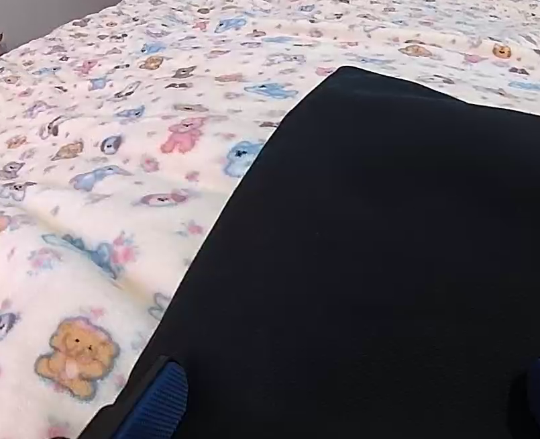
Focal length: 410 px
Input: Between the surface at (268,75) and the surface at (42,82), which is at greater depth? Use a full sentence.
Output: Of the surface at (268,75) and the surface at (42,82), the one farther from the camera is the surface at (42,82).
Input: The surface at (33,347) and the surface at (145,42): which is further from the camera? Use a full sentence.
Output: Comparing the surface at (145,42) and the surface at (33,347), the more distant object is the surface at (145,42).
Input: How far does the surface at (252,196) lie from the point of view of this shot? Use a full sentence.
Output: From the lens, the surface at (252,196) is about 169 mm away.
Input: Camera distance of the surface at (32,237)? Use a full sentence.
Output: Along the camera's viewing axis, the surface at (32,237) is 191 mm out.
